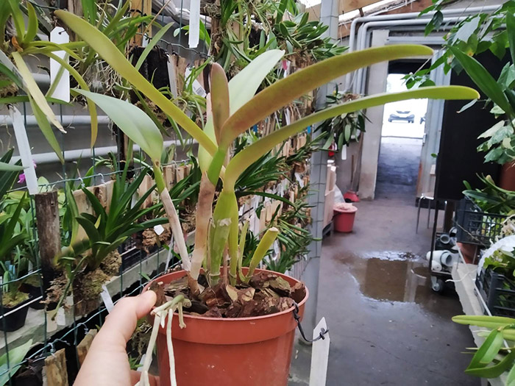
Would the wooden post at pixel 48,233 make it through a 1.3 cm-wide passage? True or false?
False.

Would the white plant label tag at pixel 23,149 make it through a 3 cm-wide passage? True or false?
True.

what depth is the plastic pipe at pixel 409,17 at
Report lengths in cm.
494.4 cm.

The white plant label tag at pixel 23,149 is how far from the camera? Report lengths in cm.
61.4 cm.

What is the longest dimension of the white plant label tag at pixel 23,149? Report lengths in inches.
4.5 in.

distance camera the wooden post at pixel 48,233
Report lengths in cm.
68.7 cm.

